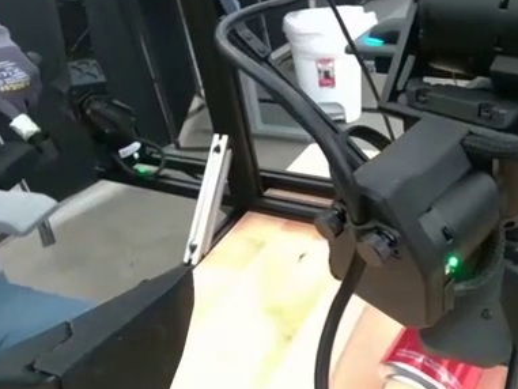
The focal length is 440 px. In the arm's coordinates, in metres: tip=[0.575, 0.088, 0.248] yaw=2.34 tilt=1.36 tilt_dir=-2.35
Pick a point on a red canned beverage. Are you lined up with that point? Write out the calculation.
Red canned beverage: pixel (427, 381)
Where the gripper would land if lowered straight down: below the image
Error right in the image ≈ 0.049 m
Error up in the image ≈ 0.091 m
Image right, in the arm's axes = (cos(yaw), sin(yaw)) = (cos(2.34), sin(2.34)) = (-0.696, 0.718)
Image up, in the arm's axes = (-sin(yaw), cos(yaw)) = (-0.718, -0.696)
Move = error right × image right + error up × image up = 0.049 × (-0.696, 0.718) + 0.091 × (-0.718, -0.696) = (-0.099, -0.028) m
New position = tip + move = (0.575, 0.088) + (-0.099, -0.028) = (0.476, 0.060) m
Length of the move = √((-0.099)² + (-0.028)²) = 0.103 m
Lined up (within 0.02 m)? 0.103 ≥ 0.02, so no
